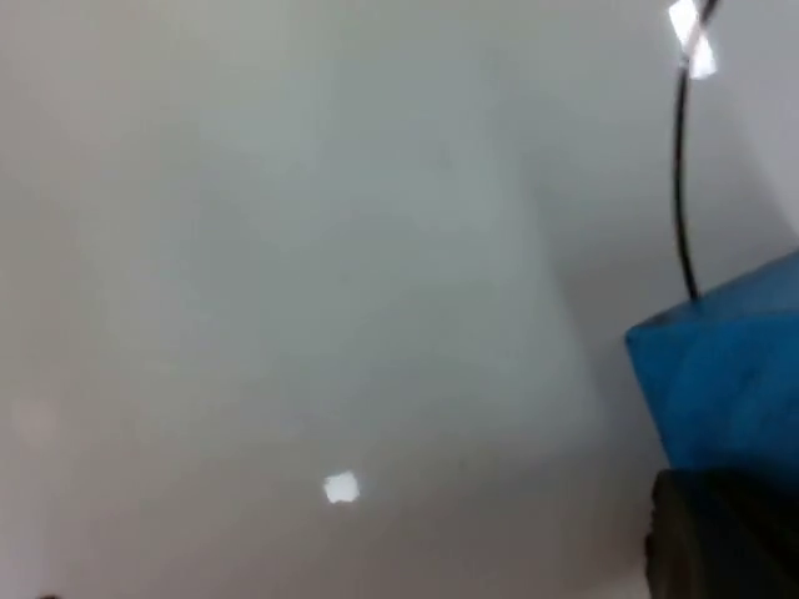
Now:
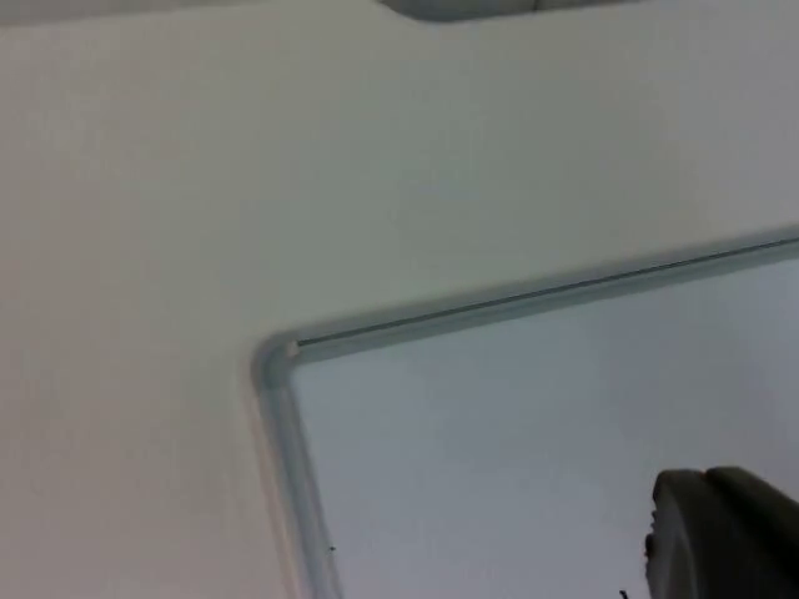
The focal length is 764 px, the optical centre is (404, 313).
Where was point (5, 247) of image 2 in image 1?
out of view
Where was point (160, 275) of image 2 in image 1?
out of view
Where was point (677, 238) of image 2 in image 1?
out of view
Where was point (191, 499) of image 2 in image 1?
out of view
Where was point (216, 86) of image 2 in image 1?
out of view
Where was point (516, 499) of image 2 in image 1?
out of view
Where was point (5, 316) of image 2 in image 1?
out of view
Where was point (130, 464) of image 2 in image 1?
out of view
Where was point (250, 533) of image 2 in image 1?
out of view
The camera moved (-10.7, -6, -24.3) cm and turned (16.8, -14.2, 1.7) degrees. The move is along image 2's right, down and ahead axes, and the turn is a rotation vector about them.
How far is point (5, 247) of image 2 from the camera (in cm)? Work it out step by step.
In image 1: out of view, so can't triangulate
Estimated depth ≈ 35.5 cm
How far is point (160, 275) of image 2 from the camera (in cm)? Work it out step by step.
In image 1: out of view, so can't triangulate
Estimated depth ≈ 36.2 cm
